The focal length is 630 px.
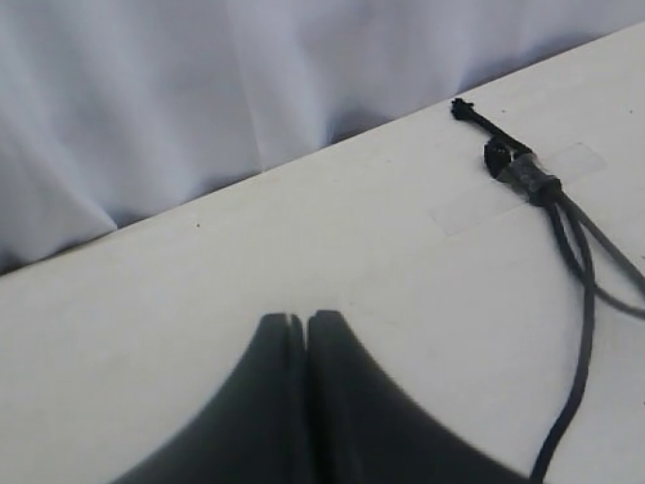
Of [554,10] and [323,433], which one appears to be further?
[554,10]

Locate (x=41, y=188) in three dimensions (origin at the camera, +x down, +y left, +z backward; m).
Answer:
(-0.038, 0.200, -0.446)

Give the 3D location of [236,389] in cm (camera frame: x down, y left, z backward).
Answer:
(2.0, 1.2, -8.8)

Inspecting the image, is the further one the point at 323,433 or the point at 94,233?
the point at 94,233

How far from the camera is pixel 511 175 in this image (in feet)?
1.626

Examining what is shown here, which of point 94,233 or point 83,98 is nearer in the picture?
point 83,98

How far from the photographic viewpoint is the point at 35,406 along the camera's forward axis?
1.417ft

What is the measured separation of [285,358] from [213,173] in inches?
17.44

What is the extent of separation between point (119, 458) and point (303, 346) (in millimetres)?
346

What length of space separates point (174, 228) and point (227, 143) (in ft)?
0.270

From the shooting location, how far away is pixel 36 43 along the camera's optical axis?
0.386 metres

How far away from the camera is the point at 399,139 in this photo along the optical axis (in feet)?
1.795

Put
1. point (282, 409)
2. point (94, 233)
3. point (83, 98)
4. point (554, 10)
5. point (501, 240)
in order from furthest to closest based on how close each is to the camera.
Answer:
point (554, 10) > point (94, 233) > point (501, 240) > point (83, 98) > point (282, 409)

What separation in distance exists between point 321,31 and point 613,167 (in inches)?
9.79

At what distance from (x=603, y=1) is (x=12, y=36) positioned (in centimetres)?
49.3

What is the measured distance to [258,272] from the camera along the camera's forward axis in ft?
1.572

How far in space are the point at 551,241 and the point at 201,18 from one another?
0.291 metres

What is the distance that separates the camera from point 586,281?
17.43 inches

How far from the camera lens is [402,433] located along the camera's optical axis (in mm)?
76

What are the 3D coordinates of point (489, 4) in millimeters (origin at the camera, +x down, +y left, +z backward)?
(-196, -138, -523)

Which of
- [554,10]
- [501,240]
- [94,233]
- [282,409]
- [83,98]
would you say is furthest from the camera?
[554,10]

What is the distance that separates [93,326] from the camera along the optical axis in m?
0.466

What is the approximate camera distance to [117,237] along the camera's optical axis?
1.692ft
